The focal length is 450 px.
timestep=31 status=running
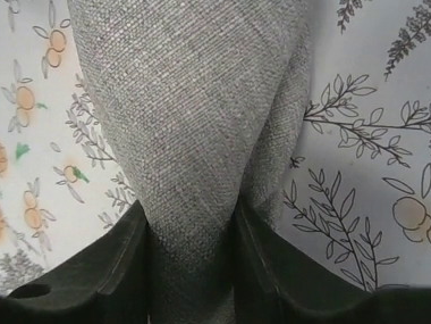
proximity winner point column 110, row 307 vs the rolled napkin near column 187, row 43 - point column 110, row 307
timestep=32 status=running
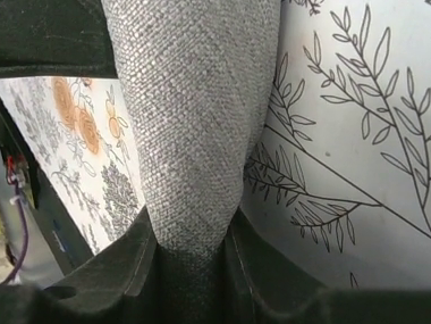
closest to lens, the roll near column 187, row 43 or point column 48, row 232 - the roll near column 187, row 43
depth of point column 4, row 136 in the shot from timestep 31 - 22.1 centimeters
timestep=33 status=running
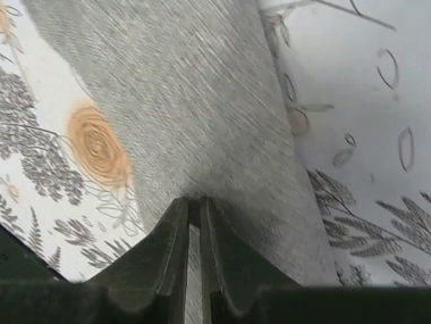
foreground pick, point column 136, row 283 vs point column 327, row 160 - point column 136, row 283
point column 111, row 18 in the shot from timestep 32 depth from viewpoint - 9.3 centimeters
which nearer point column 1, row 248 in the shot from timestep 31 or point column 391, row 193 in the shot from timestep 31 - point column 391, row 193 in the shot from timestep 31
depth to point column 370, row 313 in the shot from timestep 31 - 3.6 centimeters
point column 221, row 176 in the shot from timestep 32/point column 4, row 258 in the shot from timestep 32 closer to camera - point column 221, row 176 in the shot from timestep 32
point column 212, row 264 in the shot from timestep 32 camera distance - 10.7 centimeters
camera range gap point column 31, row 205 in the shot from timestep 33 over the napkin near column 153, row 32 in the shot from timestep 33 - 10.1 centimeters
